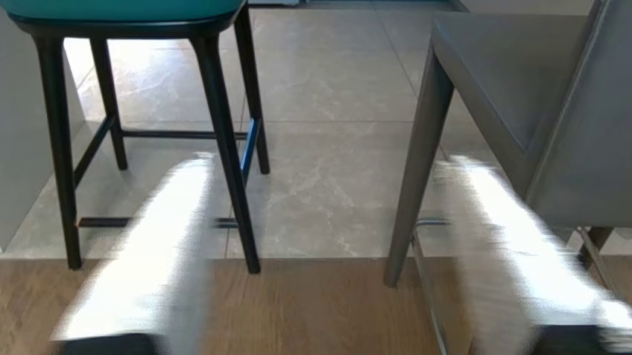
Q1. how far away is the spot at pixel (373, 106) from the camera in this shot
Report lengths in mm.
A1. 1660

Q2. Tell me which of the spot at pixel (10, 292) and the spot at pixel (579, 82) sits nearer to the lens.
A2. spot at pixel (579, 82)

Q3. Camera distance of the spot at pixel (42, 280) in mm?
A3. 981

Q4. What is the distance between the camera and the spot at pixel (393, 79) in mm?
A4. 1835

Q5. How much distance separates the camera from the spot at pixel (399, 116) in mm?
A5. 1610

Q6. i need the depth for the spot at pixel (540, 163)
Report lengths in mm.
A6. 384

